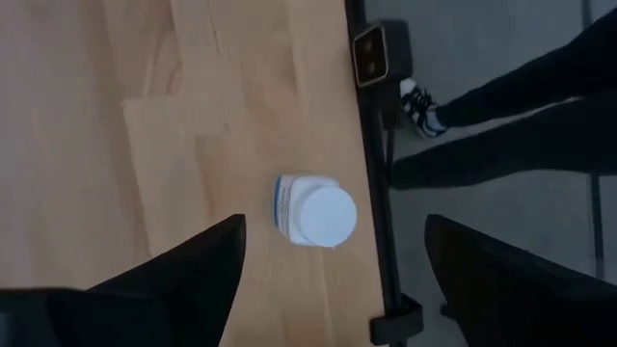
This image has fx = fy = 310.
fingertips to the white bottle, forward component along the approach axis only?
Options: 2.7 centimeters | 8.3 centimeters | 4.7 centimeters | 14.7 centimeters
8.3 centimeters

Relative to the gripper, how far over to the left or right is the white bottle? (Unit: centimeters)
left by 0.8 centimeters

